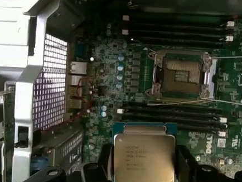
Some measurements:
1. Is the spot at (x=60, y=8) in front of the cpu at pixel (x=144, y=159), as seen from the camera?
Nope.
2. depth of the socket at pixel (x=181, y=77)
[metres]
0.326m.
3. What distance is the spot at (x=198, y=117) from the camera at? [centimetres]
32.8cm.
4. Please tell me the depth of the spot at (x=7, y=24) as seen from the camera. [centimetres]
37.4cm.
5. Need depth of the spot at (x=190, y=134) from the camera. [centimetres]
33.3cm.
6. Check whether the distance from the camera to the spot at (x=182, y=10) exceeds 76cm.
Nope.
